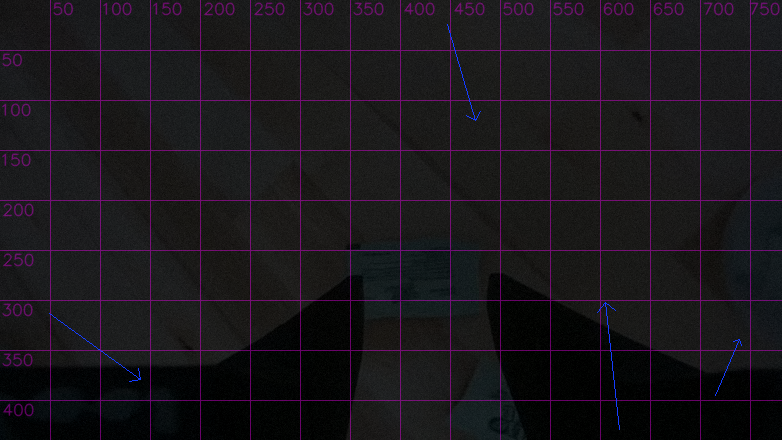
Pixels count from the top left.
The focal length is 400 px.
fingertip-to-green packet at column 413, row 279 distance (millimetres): 64
